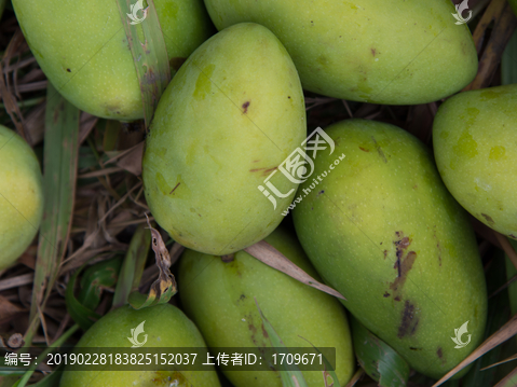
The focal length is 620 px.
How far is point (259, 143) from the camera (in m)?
0.237
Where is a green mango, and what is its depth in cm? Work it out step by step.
Pixel: (394, 243)
Opposite edges: (334, 126), (457, 363)
Size in pixels = √((457 − 334)² + (363 − 126)²) = 267 px
Real size ≈ 11.6 cm
Distance from the camera = focal length × real size / size in pixels = 620 × 11.6 / 267 = 26.9 cm
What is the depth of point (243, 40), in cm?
24.0
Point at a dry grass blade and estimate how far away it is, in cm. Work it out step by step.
Pixel: (55, 201)
Opposite edges: (29, 343), (66, 101)
Size in pixels = √((66 − 29)² + (343 − 101)²) = 245 px
Real size ≈ 12.3 cm
Distance from the camera = focal length × real size / size in pixels = 620 × 12.3 / 245 = 31.1 cm
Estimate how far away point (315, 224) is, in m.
0.270
